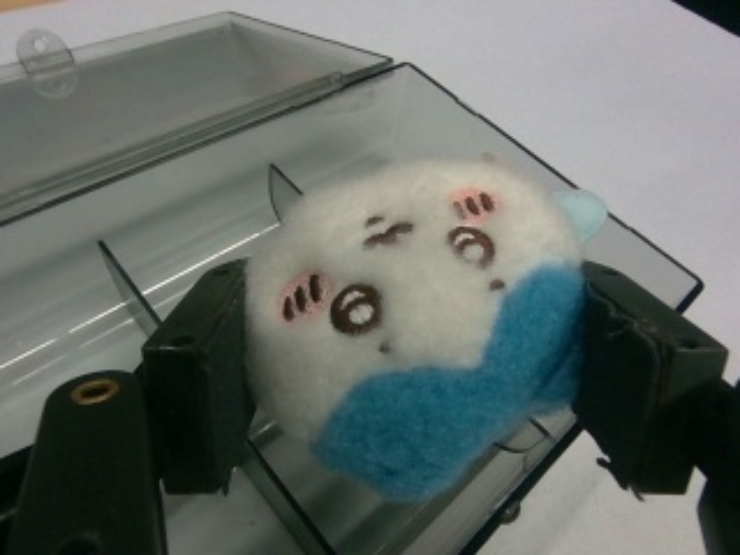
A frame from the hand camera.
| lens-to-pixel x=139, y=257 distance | 15.9 cm. |
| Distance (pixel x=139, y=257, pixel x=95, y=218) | 1.7 cm. |
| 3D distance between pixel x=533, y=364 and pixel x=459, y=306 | 1.6 cm. |
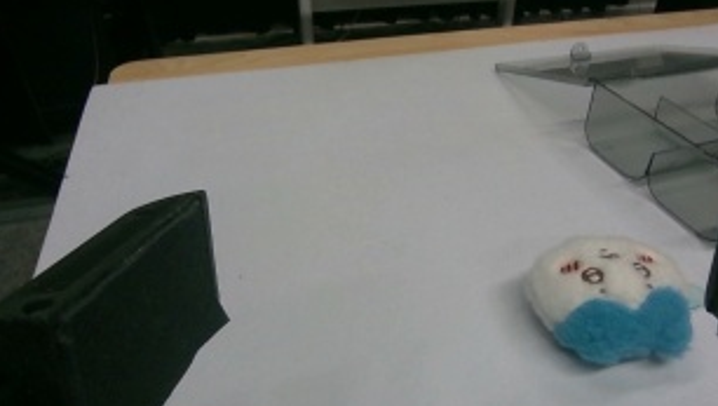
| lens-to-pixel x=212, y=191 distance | 30.2 cm. |
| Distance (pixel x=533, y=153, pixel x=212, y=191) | 20.2 cm. |
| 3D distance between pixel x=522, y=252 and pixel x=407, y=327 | 7.6 cm. |
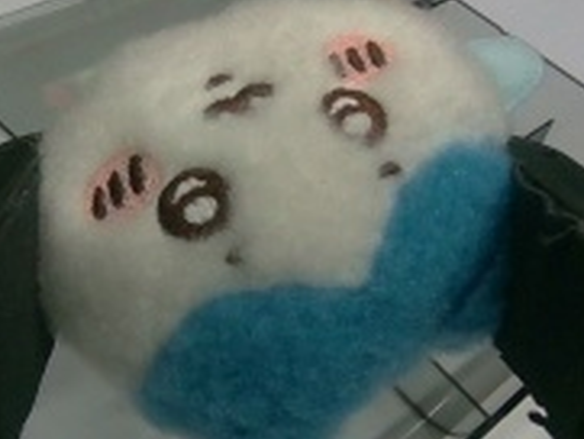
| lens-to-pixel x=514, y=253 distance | 8.4 cm. |
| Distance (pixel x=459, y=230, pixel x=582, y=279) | 1.2 cm. |
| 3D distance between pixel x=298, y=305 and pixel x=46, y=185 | 3.5 cm. |
